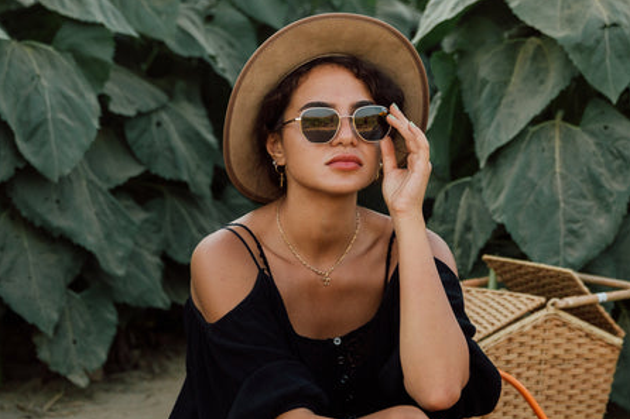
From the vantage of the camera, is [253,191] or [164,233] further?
[164,233]

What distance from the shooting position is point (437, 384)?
268cm

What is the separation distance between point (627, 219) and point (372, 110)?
6.19 ft

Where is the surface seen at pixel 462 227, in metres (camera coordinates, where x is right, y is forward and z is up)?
(0.50, 4.44, -0.06)

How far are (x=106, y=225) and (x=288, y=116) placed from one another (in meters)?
2.10

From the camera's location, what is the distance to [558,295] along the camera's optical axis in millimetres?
3918

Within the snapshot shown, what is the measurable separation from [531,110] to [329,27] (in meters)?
1.52

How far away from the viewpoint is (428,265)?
106 inches

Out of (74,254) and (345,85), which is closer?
(345,85)

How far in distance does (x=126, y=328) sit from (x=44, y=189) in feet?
2.64

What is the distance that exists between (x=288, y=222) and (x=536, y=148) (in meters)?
1.53

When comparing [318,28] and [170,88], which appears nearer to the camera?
[318,28]

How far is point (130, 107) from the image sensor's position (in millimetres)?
4956

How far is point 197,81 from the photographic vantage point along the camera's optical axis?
5415 mm

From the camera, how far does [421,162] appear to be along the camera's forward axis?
9.05 ft

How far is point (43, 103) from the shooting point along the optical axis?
4.48 m

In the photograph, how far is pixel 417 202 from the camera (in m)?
2.72

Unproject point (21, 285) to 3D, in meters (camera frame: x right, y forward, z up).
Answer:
(-1.02, 4.54, -0.27)

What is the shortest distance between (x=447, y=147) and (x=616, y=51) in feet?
2.40

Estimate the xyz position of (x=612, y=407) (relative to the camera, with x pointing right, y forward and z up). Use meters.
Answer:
(1.05, 4.59, -0.70)

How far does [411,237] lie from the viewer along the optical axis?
107 inches
